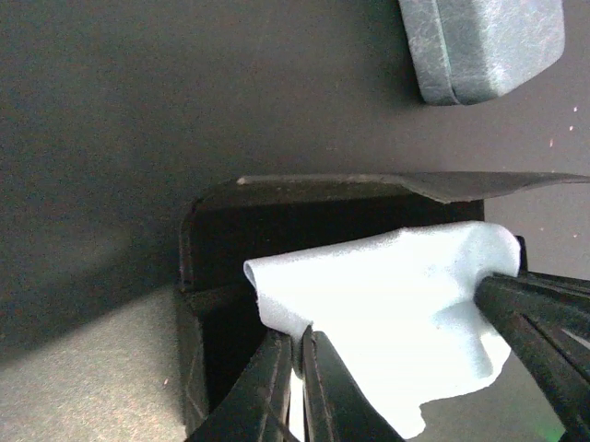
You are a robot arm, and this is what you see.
From the viewpoint of this photo, the spot at (x=294, y=66) is 5 inches away.
The depth of the spot at (x=96, y=173) is 4 inches.
Between the spot at (x=158, y=343) and the spot at (x=514, y=131), the one more in the foreground is the spot at (x=158, y=343).
